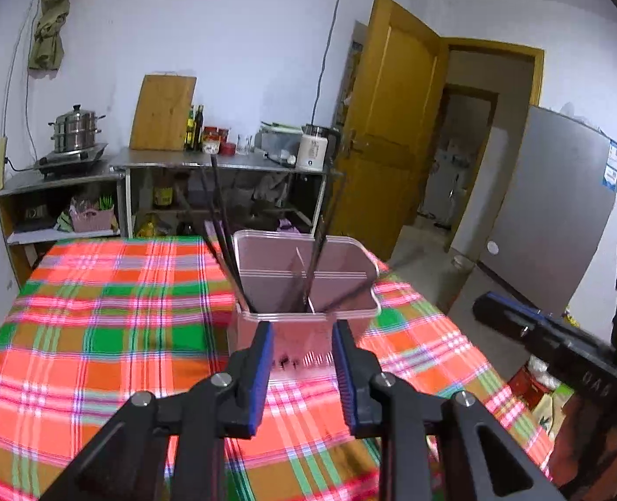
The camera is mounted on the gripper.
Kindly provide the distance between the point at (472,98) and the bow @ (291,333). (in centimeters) This photo doesn't show any bow.
Tell me the distance from the viewpoint to the pink utensil holder. (in centimeters) The depth is 25.5 cm.
Give the 3D distance separating the point at (76,246) and the point at (468,217). (in centimeters) They're about 320.3 cm apart.
Which is the more faraway one, the point at (212,63) or the point at (365,477)? The point at (212,63) is further.
